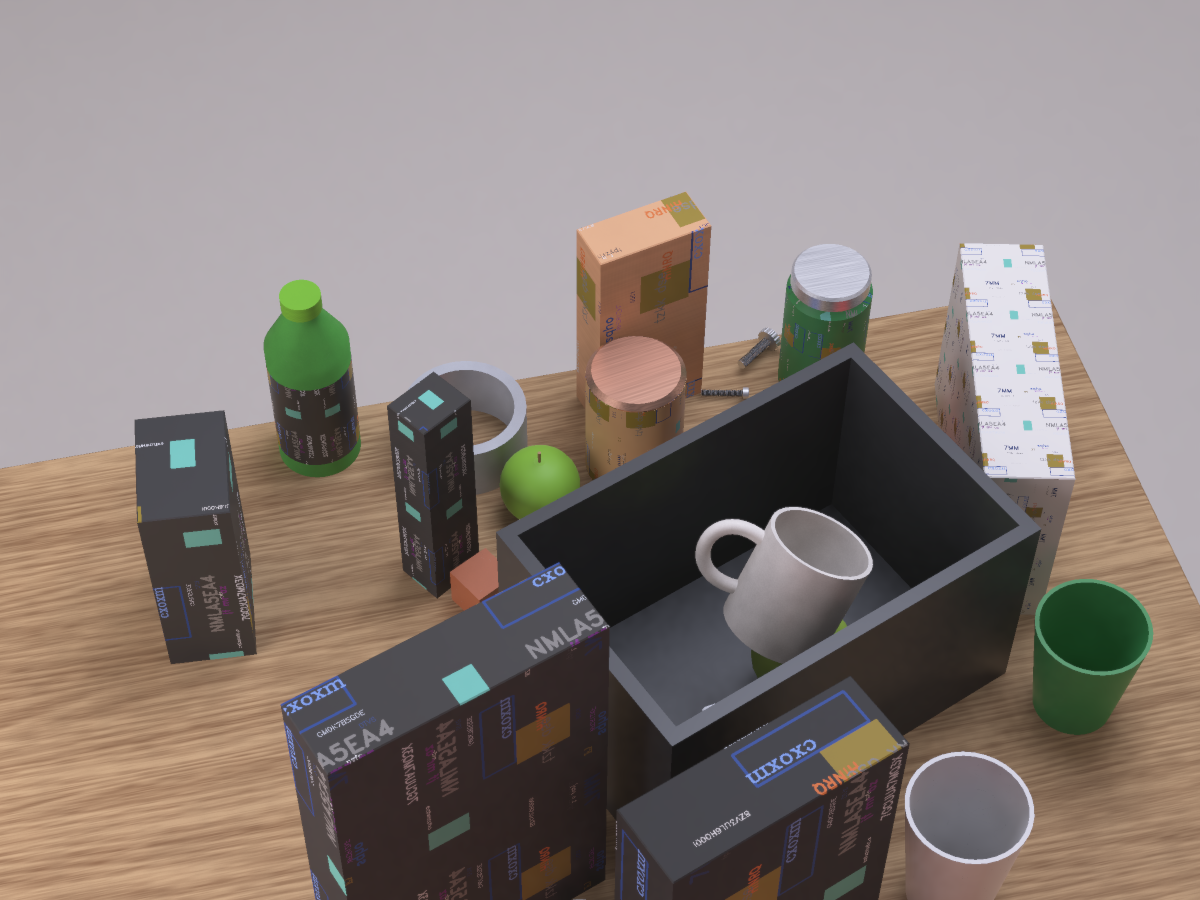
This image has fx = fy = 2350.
is the cup at column 1086, row 641 further away than 0.7 m from cam
Reply YES or NO.
=> YES
Estimate how far from the lens the box at column 434, row 481 is. Report lengths in m. Tell me briefly.
=> Estimated at 1.62 m.
How far from the camera would you say the bolt at column 764, row 343 is (m)? Tell me briefly.
=> Close to 1.87 m.
Give the depth of point column 818, row 385 relative to the camera. Report lengths in m. Answer in a sentence.
=> It's roughly 1.65 m from the lens.
